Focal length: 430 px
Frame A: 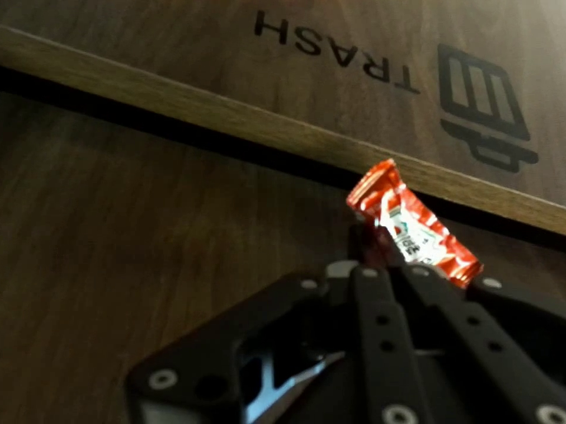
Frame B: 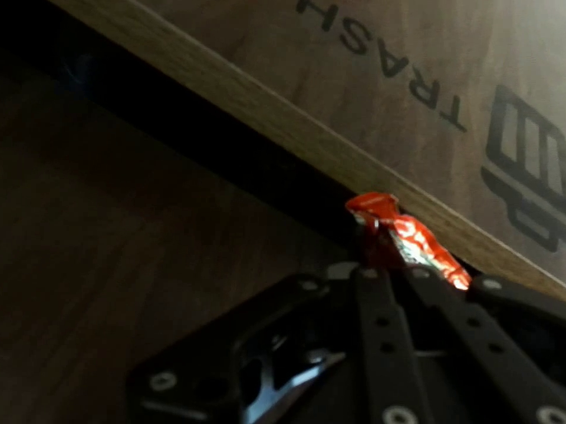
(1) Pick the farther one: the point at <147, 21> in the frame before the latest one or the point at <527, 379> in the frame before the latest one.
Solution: The point at <147, 21> in the frame before the latest one.
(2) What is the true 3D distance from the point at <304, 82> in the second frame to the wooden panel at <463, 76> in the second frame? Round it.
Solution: 0.09 meters.
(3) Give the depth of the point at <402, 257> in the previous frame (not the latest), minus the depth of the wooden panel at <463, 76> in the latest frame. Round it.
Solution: -0.05 meters.
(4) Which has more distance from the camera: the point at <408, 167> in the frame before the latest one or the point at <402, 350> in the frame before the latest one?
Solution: The point at <408, 167> in the frame before the latest one.
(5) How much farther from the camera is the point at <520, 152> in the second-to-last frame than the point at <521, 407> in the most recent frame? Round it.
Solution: 0.14 meters.
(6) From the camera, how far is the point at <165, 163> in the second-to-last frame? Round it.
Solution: 0.17 meters.
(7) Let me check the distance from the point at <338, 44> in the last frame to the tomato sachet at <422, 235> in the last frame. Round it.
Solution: 0.08 meters.
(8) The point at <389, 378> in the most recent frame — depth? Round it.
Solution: 0.08 meters.
